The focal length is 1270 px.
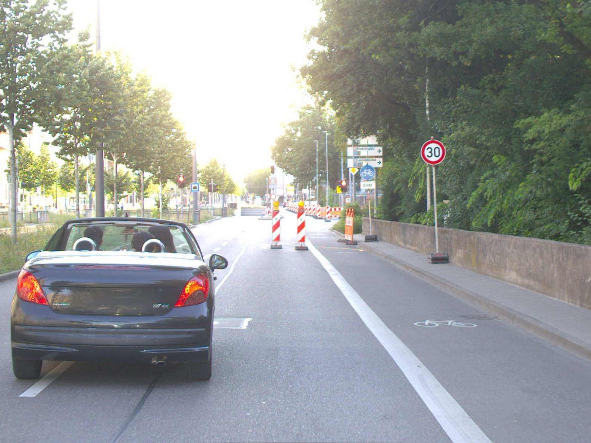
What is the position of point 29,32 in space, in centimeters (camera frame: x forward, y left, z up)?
(3031, 638, 451)

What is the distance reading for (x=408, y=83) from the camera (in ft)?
162

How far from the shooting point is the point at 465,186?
33.2 meters

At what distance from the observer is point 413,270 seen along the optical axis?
28.9 metres

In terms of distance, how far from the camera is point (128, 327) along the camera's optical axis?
9782 mm

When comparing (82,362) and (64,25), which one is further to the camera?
(64,25)

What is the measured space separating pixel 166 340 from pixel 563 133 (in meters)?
14.1

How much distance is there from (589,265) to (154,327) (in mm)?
8908

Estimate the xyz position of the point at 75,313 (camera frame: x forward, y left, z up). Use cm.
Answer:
(983, 171, -71)

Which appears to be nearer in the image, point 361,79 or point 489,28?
point 489,28

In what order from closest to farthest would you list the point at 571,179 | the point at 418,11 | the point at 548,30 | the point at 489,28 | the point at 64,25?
the point at 571,179 → the point at 548,30 → the point at 489,28 → the point at 64,25 → the point at 418,11

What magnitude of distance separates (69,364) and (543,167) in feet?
54.9

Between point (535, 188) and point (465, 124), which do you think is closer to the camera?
point (535, 188)

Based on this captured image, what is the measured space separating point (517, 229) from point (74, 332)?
16442 millimetres

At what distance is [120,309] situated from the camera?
32.2 feet

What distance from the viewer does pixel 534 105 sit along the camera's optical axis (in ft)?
84.3

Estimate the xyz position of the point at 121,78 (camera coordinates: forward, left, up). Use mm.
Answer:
(41105, 5657, 4602)

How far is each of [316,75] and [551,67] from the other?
902 inches

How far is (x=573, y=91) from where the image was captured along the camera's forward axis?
25.3 metres

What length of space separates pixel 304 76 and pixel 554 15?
25092mm

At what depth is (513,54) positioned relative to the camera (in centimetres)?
3090

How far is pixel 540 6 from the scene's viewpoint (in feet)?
92.9

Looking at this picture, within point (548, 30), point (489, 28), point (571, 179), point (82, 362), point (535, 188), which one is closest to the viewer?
point (82, 362)
